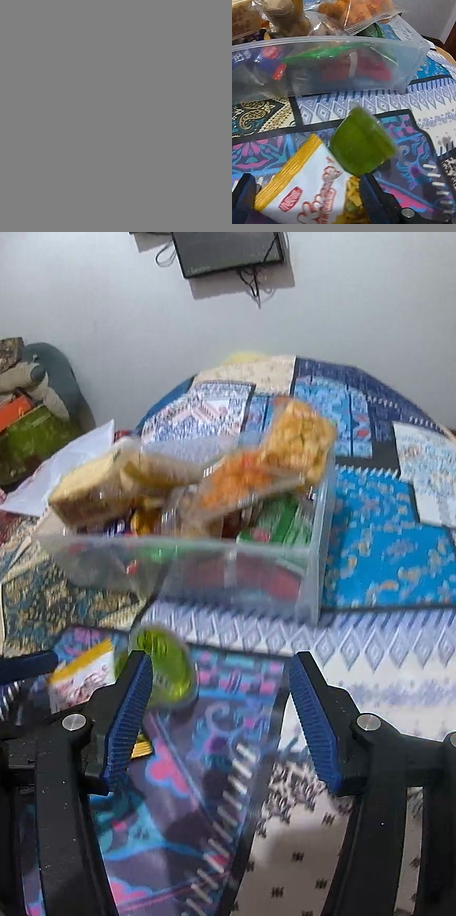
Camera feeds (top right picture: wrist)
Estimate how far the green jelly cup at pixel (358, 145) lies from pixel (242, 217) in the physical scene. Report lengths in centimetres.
Looks like 8.5 centimetres.
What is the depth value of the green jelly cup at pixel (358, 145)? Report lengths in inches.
That's 4.7 inches.
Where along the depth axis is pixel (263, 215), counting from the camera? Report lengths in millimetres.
I'd estimate 104 millimetres.
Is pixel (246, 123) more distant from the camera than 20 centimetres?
No.
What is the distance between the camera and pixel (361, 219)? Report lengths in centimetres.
It's roughly 9.8 centimetres from the lens.
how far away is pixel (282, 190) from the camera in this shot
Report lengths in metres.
Depth: 0.102 metres.
